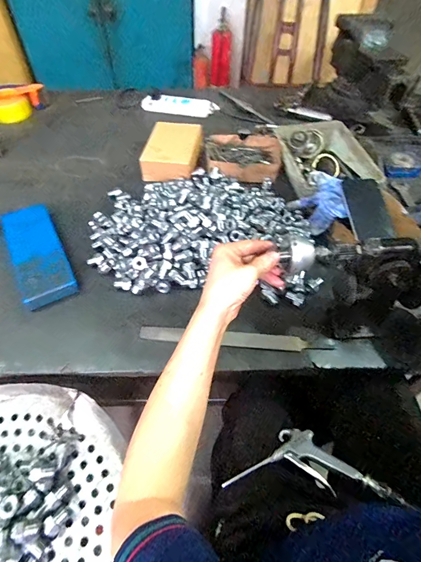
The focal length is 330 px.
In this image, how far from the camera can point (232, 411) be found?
625 mm

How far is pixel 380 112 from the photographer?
99.4 cm

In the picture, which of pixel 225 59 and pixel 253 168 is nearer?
pixel 253 168

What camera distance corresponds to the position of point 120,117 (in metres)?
0.983

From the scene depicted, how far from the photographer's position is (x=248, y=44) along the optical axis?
1929 mm

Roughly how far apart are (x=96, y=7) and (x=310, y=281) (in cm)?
223.4

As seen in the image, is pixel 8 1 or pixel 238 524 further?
pixel 8 1

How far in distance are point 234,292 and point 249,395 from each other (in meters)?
0.338

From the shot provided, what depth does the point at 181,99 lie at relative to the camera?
0.979m

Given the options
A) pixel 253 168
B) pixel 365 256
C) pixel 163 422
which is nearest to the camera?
pixel 163 422

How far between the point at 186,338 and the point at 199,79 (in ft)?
7.795

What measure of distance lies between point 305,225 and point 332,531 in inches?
19.70

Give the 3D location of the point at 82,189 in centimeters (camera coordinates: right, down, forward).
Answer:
(-30.1, -21.5, 74.5)

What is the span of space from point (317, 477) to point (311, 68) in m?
1.904

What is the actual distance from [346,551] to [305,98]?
3.675 ft

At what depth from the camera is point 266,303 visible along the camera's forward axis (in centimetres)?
56.6

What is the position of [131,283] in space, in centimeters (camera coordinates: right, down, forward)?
(-14.1, 0.4, 56.9)

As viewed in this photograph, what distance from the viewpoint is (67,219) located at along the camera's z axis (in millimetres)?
687

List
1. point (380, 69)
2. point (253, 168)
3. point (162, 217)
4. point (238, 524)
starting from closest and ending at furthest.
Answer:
point (238, 524) < point (162, 217) < point (253, 168) < point (380, 69)

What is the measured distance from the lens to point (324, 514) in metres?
0.480

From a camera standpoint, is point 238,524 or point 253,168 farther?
point 253,168

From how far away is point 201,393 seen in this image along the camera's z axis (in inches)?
13.42

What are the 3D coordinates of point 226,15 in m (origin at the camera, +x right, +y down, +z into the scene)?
(0.096, -1.720, 2.067)
